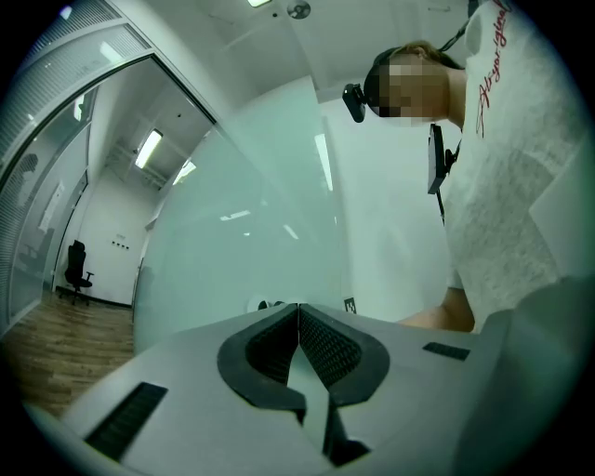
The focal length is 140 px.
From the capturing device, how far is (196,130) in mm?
1903

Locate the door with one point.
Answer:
(252, 242)

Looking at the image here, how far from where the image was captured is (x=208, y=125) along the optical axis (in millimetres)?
1890
